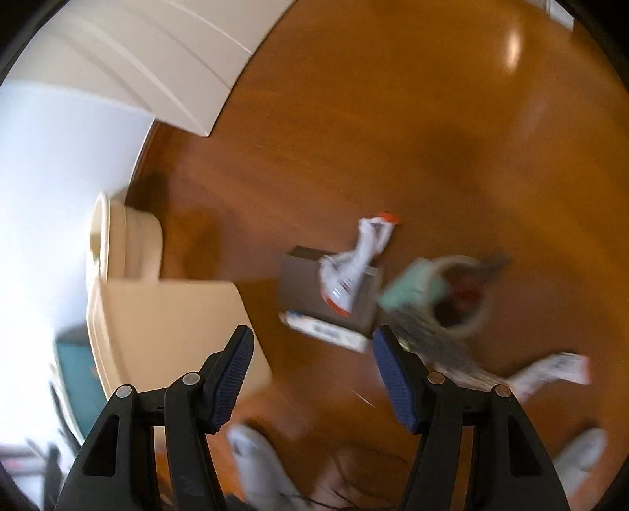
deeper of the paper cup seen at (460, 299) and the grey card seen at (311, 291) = grey card
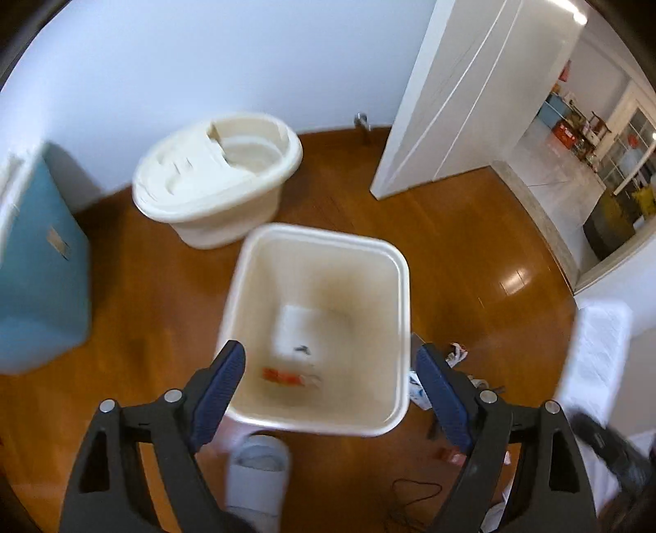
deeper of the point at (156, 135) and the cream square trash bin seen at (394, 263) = point at (156, 135)
